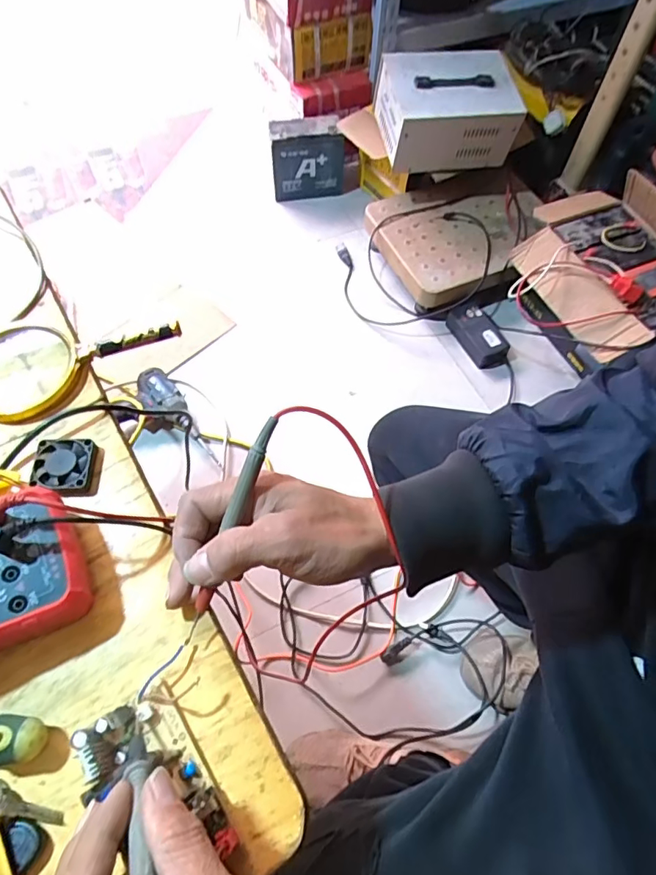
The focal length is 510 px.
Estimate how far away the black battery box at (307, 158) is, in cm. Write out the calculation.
Endpoints: (307, 117), (307, 199)
Physical size: about 20.6 cm
Size in pixels = 199 - 117 = 82 px
Depth = focal length * physical size / size in pixels = 510 * 20.6 / 82 = 128.1 cm
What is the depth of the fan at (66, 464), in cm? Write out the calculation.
Endpoints: (31, 468), (101, 468)
Physical size: about 5.1 cm
Size in pixels = 101 - 31 = 70 px
Depth = focal length * physical size / size in pixels = 510 * 5.1 / 70 = 37.2 cm
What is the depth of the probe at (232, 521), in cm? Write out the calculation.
Endpoints: (272, 416), (187, 645)
Physical size: about 14.7 cm
Size in pixels = sqrt((272 - 187)^2 + (645 - 416)^2) = 244 px
Depth = focal length * physical size / size in pixels = 510 * 14.7 / 244 = 30.7 cm
